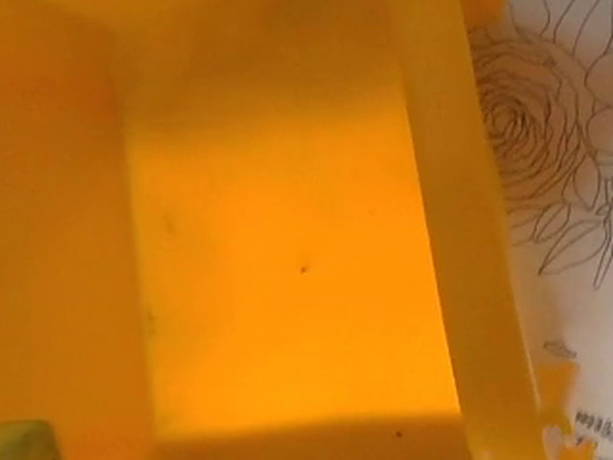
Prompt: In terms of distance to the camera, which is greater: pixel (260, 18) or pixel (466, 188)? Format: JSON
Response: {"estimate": "pixel (260, 18)"}

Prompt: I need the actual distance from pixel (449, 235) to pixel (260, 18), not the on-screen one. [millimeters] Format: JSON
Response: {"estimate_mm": 111}

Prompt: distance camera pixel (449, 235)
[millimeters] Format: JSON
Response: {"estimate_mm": 106}

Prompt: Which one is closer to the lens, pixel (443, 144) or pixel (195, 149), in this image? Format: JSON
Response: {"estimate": "pixel (443, 144)"}

